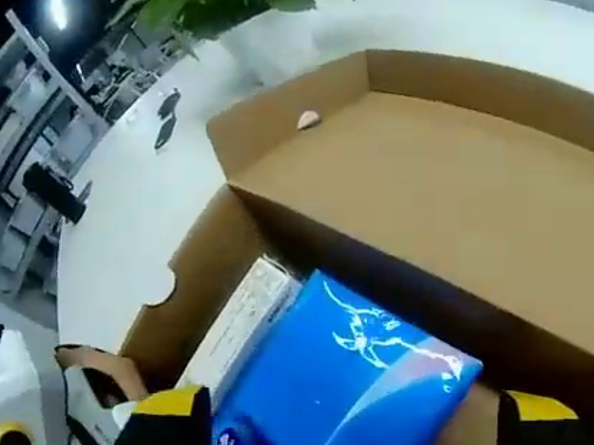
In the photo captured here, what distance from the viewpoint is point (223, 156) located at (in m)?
0.177

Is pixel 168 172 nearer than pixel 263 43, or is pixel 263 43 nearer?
pixel 263 43

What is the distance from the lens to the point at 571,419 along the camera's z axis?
48 millimetres

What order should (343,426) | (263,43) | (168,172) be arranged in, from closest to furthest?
(343,426)
(263,43)
(168,172)

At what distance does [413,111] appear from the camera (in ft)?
0.654

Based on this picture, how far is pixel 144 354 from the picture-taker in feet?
0.546

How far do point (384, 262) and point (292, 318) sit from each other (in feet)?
0.194

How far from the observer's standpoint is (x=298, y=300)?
152 millimetres

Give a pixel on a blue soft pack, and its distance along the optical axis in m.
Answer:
(335,419), 0.107 m

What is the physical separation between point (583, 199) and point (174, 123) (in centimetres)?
71.3

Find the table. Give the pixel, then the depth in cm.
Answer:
[148,183], 50.8 cm

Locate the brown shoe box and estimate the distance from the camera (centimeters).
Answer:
(219, 146), 17.4 centimeters

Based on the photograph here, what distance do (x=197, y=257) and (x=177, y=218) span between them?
0.228m

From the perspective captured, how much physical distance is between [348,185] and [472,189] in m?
0.060

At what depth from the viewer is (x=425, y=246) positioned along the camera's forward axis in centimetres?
10.4

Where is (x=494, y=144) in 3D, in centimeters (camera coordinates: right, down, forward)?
(11.4, -5.1, 15.0)

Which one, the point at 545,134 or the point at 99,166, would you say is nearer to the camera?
the point at 545,134

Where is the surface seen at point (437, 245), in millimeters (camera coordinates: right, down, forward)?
(52, 8, 104)

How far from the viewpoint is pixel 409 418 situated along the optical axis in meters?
0.096

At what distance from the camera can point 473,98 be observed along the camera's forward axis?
0.589ft
